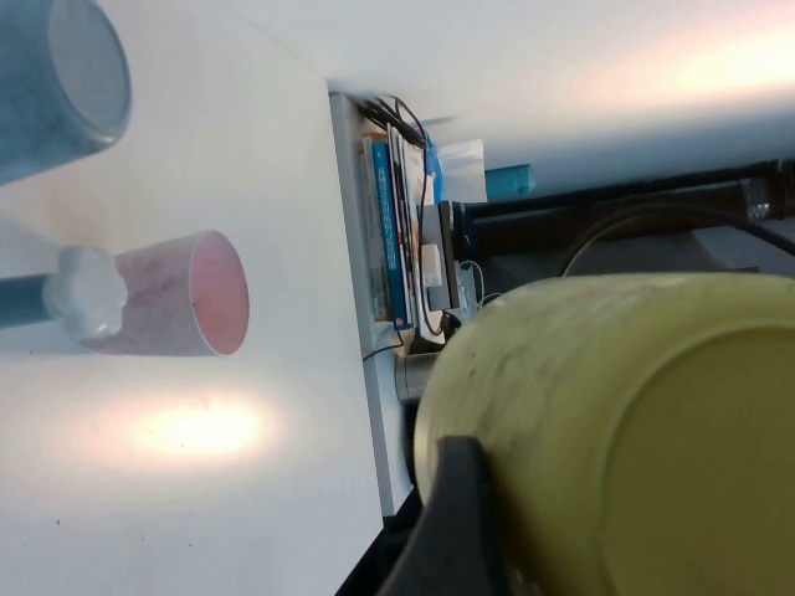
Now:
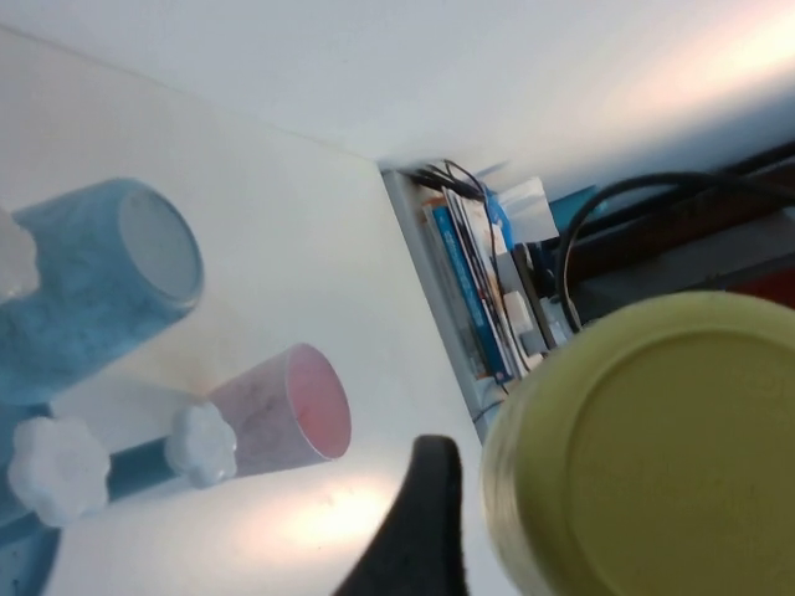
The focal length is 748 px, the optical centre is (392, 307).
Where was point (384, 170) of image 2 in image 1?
[332, 91]
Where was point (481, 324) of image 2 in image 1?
[393, 268]
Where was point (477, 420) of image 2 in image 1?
[366, 359]
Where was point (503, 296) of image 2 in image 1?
[421, 246]
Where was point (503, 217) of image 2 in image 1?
[438, 171]
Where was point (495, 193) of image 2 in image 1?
[434, 145]
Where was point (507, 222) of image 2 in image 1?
[440, 177]
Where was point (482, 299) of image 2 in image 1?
[400, 244]
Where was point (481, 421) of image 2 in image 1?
[370, 361]
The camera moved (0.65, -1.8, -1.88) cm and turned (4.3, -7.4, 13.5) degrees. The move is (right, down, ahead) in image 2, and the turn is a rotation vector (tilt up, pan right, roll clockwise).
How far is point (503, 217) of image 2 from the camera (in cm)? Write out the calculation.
In image 1: (438, 171)
Lens distortion: small
With the camera's turn undone = (438, 171) rotated by (-4.3, 7.4, -13.5) degrees = (508, 208)
Parallax in y = 208 - 217 = -9 px, too small to triangulate
Depth by eye ~ 191.4 cm
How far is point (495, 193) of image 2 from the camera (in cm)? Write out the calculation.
In image 1: (434, 145)
Lens distortion: small
With the camera's turn undone = (434, 145) rotated by (-4.3, 7.4, -13.5) degrees = (497, 184)
Parallax in y = 184 - 193 = -9 px, too small to triangulate
Depth by eye ~ 187.6 cm
